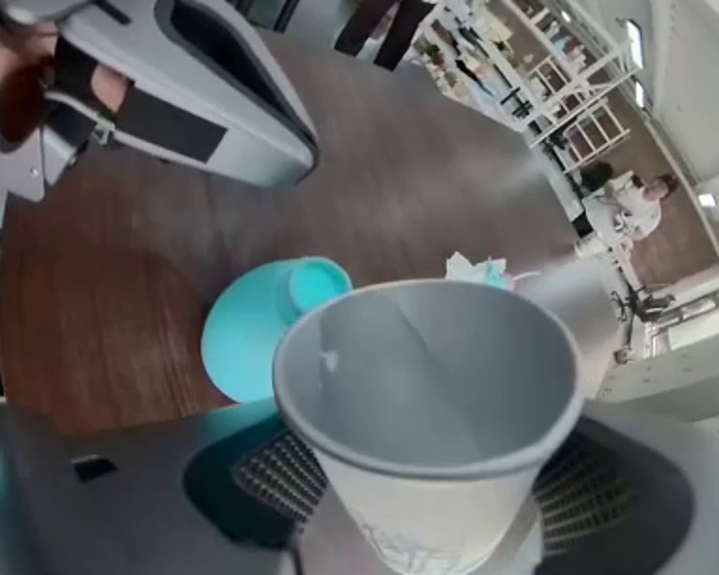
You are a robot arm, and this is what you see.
(1) For the spot at pixel (346, 8) and the spot at pixel (584, 286), which is farther from the camera? Answer in a sentence.
Solution: The spot at pixel (346, 8) is deeper.
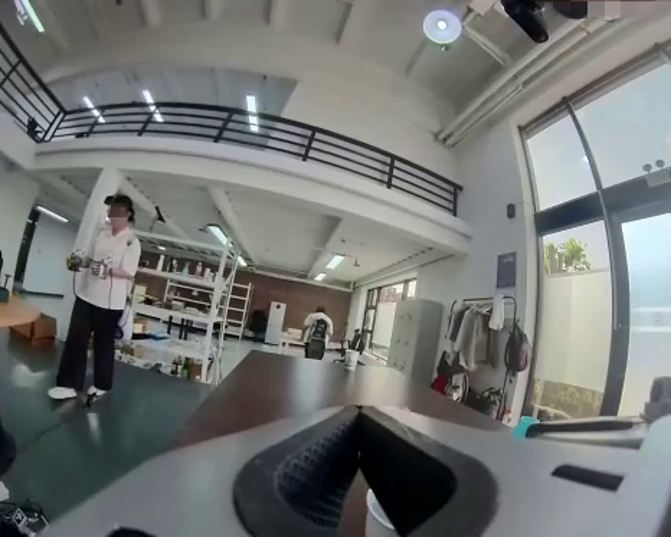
(2) For the spot at pixel (297, 300) and the spot at pixel (382, 117), which is farther from the camera? Answer in a sentence.
Solution: The spot at pixel (297, 300) is deeper.
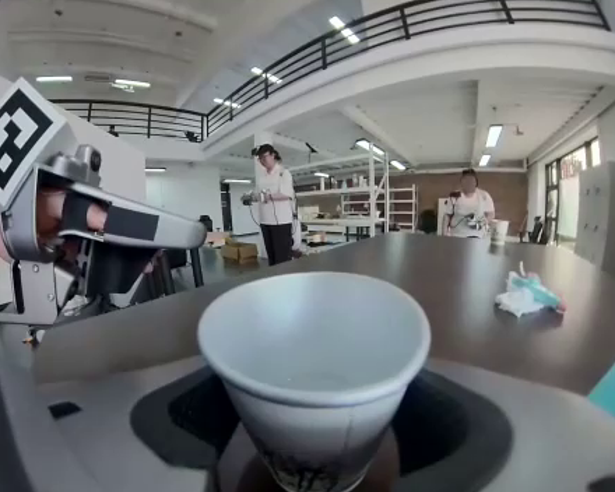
(3) For the spot at pixel (253, 125) and the spot at pixel (304, 136), which is farther from the camera? Answer in a sentence.
Solution: The spot at pixel (304, 136) is deeper.
